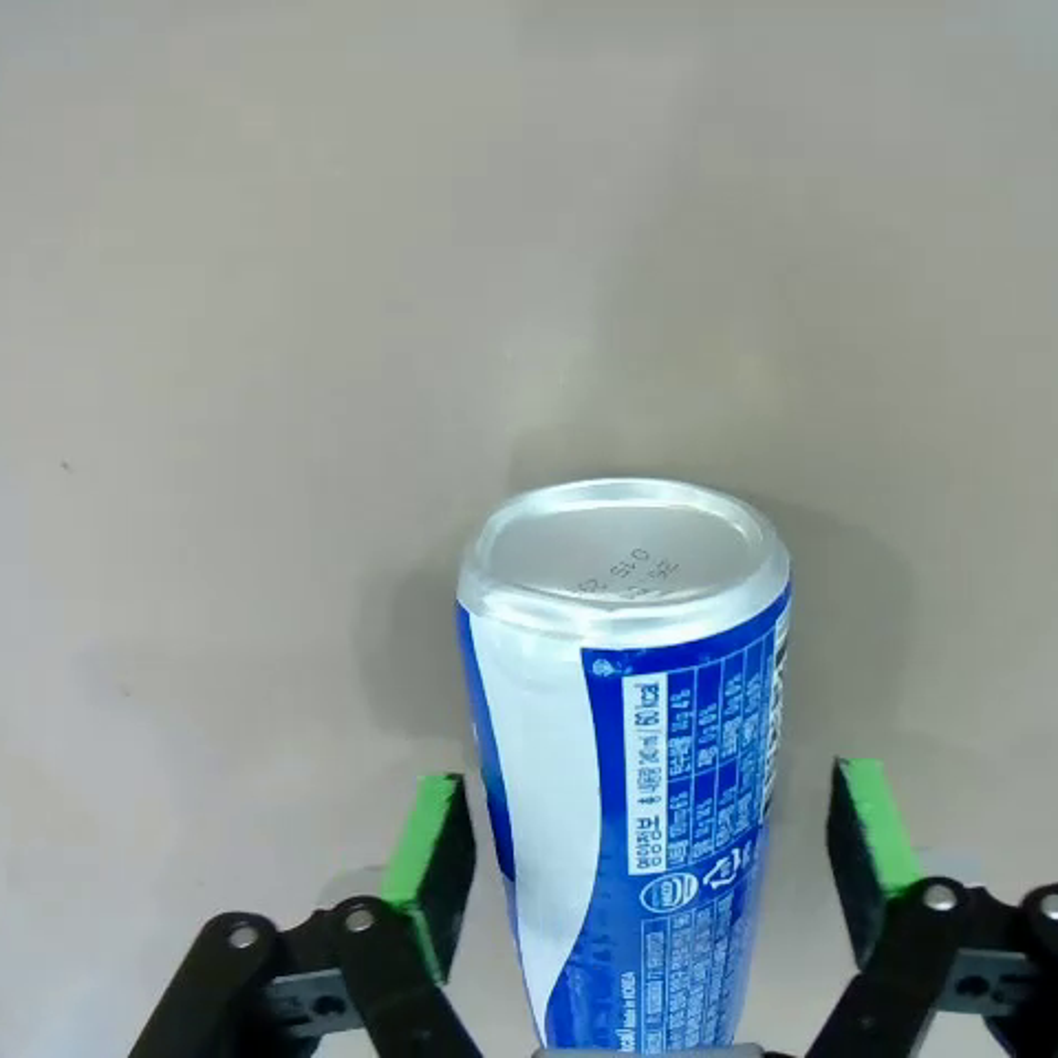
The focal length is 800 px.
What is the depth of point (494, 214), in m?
0.106
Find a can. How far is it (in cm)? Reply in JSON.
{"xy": [620, 600], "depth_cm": 9.4}
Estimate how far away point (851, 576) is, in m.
0.129
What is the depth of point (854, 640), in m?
0.134
